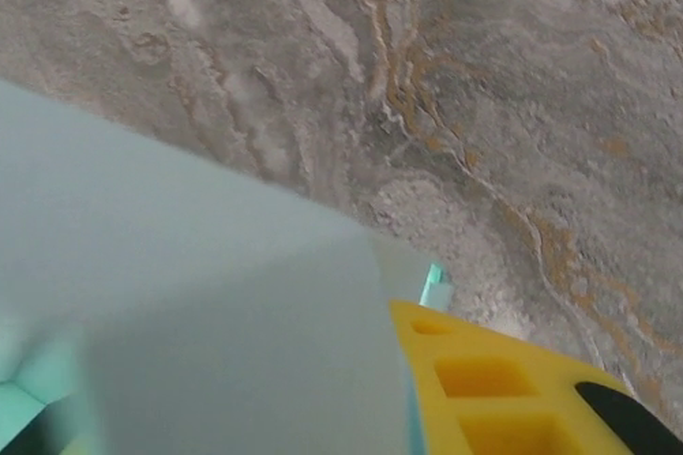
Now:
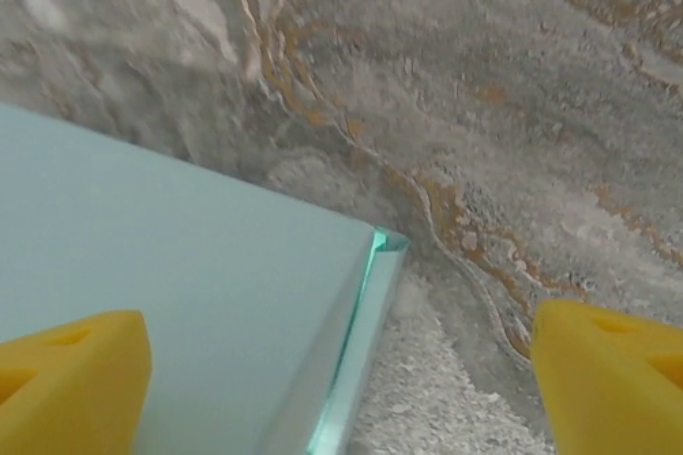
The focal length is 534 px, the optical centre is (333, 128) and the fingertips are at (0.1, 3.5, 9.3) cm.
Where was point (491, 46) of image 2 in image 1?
[618, 103]
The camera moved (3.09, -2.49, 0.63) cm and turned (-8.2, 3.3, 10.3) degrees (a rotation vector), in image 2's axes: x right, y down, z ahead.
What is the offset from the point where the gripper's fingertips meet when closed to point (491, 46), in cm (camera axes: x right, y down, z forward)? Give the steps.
In image 1: (618, 103)
Lens distortion: small
With the camera's turn undone = (618, 103) rotated by (8.2, -3.3, -10.3) degrees = (570, -21)
Shift in x = 570 − 491 = 79 px
Pixels from centre = 570 − 333 = 237 px
Depth = (focal length × move right − pixels from centre × move ahead) ÷ shift = (534 × 3.09 − 237 × 0.63) ÷ 79 = (1650.06 − 149.31) ÷ 79 = 1500.75 ÷ 79 = 19.0 cm
Right of the camera = (x − centre x) × depth ÷ focal length = (491 − 333) × 19.0 ÷ 534 = 5.6 cm
Down from the camera = (y − centre y) × depth ÷ focal length = (46 − 128) × 19.0 ÷ 534 = -2.9 cm
From the fingertips = (right, down, depth) − fingertips = (5.6, -2.9, 19.0) − (0.1, 3.5, 9.3) = (5.5, -6.4, 9.7) cm
Is that point where the fingertips would close? no
